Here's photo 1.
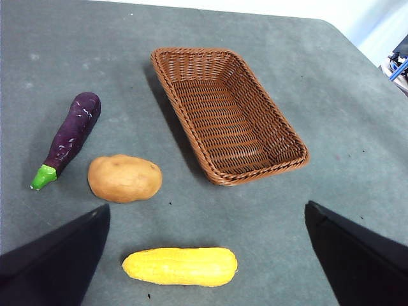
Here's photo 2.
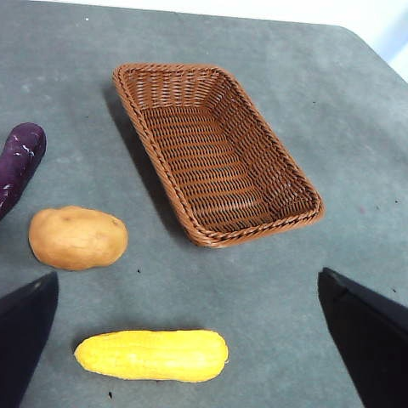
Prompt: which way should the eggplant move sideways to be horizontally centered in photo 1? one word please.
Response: Right

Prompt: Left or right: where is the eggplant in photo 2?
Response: Left

